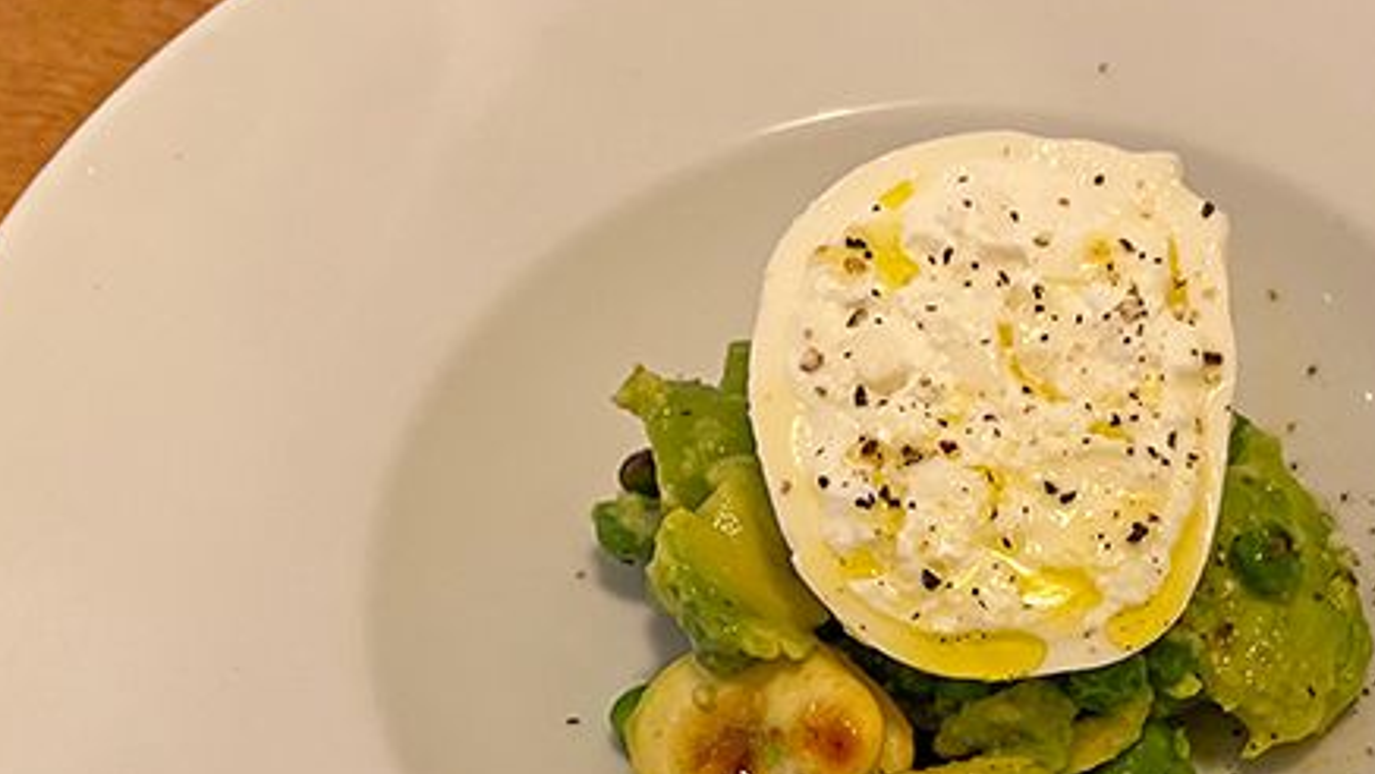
Depth reading at the salad near (976,549)? A rough figure will do.
Answer:
399 mm
Q: distance between the round mozzarella slice near (998,398) and the green vegetable pile near (932,740)? A rough figure will do.
Answer:
50 mm
How far away does the round mozzarella slice near (998,398) sit from the point where this was shot? A rough figure will do.
Answer:
401 mm
